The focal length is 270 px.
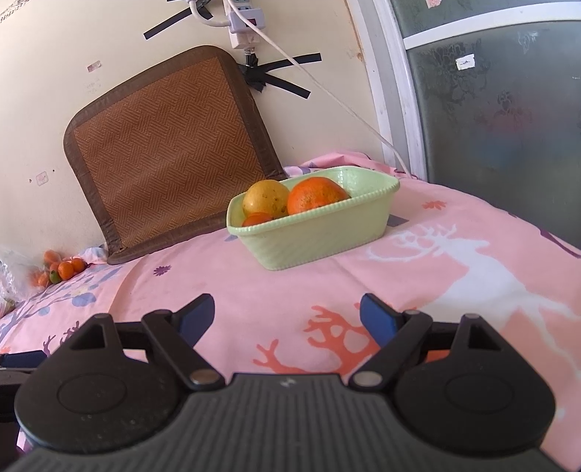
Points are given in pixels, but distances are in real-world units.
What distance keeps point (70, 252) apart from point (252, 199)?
18.98 inches

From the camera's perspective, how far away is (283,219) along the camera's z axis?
0.738 ft

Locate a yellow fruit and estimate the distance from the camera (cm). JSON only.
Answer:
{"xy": [266, 197], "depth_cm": 32.6}

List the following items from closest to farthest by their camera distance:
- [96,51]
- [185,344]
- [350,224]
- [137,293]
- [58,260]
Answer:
1. [185,344]
2. [350,224]
3. [137,293]
4. [96,51]
5. [58,260]

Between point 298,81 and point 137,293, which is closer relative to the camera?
point 137,293

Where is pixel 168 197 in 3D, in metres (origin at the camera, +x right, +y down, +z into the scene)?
(-0.234, -0.074, 0.492)

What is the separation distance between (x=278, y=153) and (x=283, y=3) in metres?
0.343

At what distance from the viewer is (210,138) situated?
0.472 metres

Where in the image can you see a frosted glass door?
(506,92)

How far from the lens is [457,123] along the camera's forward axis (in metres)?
0.372

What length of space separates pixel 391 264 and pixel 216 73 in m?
0.447

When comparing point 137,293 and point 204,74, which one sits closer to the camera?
point 137,293

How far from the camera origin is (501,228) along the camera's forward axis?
0.715 feet

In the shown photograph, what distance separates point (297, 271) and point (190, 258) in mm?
167

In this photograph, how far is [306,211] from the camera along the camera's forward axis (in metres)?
0.229

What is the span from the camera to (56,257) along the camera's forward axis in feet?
1.481

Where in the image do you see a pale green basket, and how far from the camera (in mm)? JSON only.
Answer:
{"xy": [321, 235], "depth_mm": 246}

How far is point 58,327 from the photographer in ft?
0.789

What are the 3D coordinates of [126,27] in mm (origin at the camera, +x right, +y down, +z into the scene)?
(-328, -422, 360)

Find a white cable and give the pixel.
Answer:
[332,96]

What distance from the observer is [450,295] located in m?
0.168
